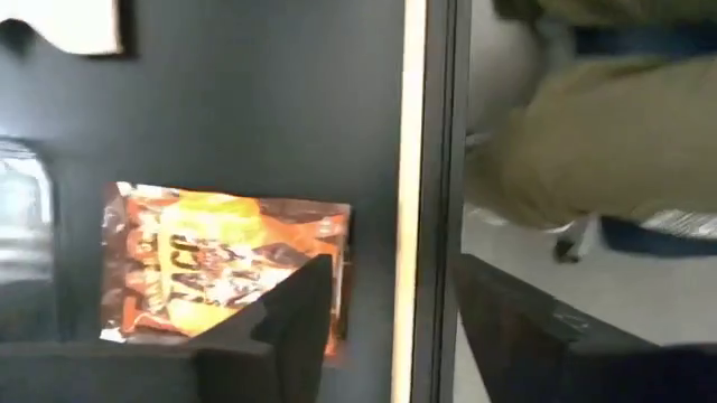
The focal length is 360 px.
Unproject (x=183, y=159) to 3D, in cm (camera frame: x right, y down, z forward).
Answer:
(-8.6, -2.2, 17.4)

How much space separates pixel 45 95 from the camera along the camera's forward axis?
0.18 m

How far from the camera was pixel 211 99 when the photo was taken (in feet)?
0.56

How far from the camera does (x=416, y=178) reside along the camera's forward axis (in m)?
0.17

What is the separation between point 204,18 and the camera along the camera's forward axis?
0.17 m

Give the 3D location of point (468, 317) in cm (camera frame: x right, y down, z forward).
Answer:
(2.8, 2.9, 9.3)

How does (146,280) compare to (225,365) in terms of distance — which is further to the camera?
(146,280)

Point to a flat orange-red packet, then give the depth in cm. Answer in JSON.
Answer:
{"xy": [225, 269], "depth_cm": 16.2}

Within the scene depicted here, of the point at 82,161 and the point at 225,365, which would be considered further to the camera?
the point at 82,161

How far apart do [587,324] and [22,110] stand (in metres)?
0.24

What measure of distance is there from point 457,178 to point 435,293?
55mm

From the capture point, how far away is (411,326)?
0.17m

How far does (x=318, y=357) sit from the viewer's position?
0.09 metres

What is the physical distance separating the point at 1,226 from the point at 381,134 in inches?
7.67

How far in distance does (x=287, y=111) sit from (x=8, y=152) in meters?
0.14

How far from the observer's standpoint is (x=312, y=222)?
0.506 ft

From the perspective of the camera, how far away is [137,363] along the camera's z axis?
0.04 m
